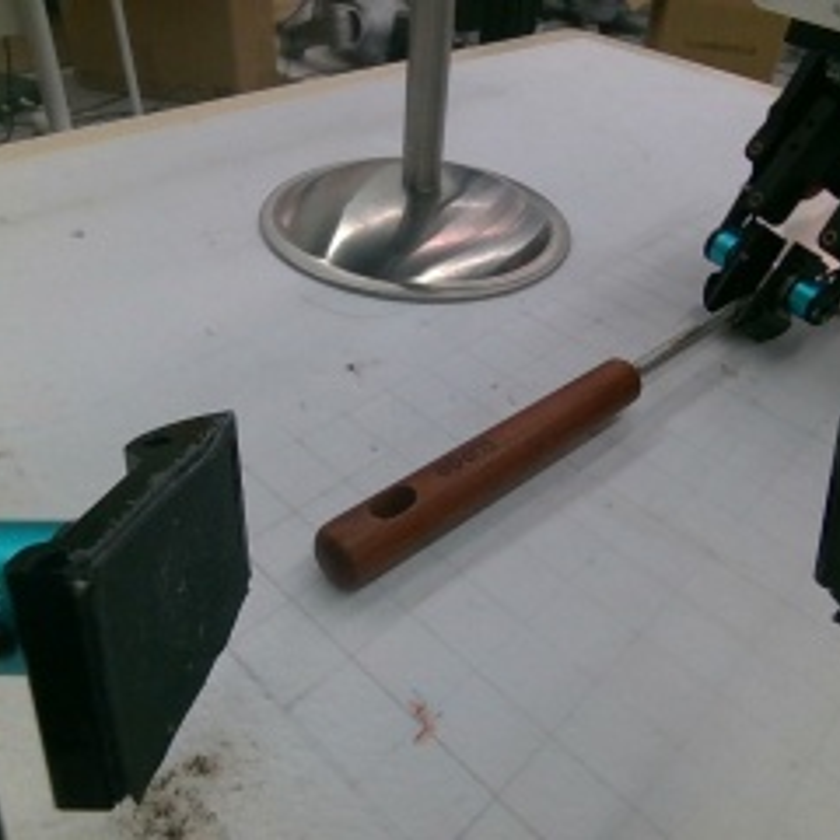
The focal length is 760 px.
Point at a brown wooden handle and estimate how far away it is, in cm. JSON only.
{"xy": [477, 470], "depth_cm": 22.4}
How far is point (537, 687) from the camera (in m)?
0.188
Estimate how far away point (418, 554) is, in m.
0.216
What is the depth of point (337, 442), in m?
0.249
